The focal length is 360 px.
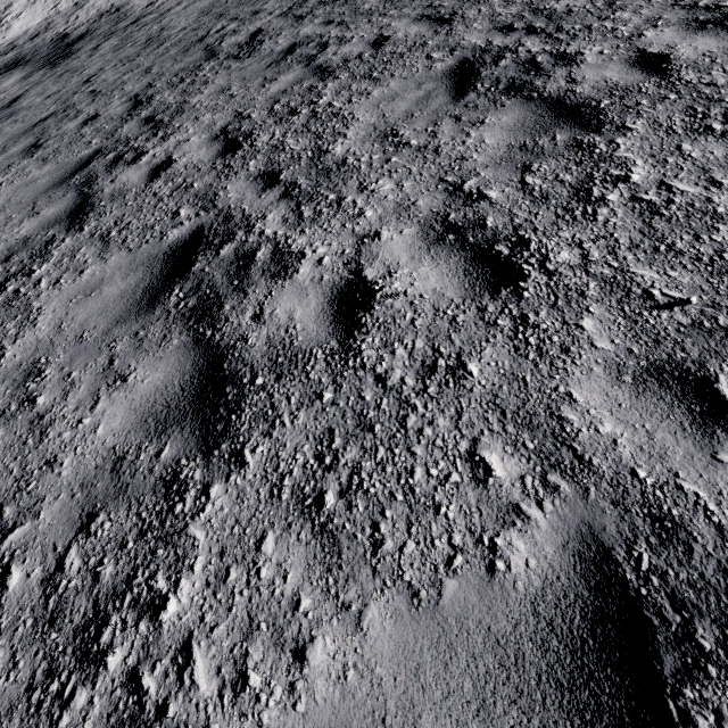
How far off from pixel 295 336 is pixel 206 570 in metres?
1.49

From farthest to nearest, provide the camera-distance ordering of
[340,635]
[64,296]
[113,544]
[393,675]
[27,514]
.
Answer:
1. [64,296]
2. [27,514]
3. [113,544]
4. [340,635]
5. [393,675]

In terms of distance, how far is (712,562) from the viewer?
143 cm

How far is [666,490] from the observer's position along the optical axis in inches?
62.9

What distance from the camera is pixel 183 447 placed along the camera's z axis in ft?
7.43

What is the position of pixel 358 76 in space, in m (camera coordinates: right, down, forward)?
(-0.07, -4.14, 5.25)

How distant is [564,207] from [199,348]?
2970 millimetres

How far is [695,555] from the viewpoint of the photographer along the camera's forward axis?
1453 millimetres

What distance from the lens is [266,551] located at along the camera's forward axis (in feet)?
5.93

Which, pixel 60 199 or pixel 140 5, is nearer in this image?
pixel 60 199

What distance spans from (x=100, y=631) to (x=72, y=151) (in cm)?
768

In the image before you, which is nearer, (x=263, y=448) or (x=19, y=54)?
(x=263, y=448)

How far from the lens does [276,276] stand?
9.95ft

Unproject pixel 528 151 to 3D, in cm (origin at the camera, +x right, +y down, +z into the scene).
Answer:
(149, -192, 329)

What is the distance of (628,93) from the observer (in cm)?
347

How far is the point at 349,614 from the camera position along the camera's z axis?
5.20 feet

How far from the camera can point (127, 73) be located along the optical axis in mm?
8844

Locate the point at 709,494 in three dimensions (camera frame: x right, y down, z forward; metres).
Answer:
(1.48, 0.56, 1.56)

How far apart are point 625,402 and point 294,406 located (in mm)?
1812

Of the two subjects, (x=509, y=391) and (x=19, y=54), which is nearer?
(x=509, y=391)

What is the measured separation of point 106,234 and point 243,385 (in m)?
3.18

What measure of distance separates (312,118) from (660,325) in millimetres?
4666

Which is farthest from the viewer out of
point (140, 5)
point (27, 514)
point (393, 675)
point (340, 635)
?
point (140, 5)
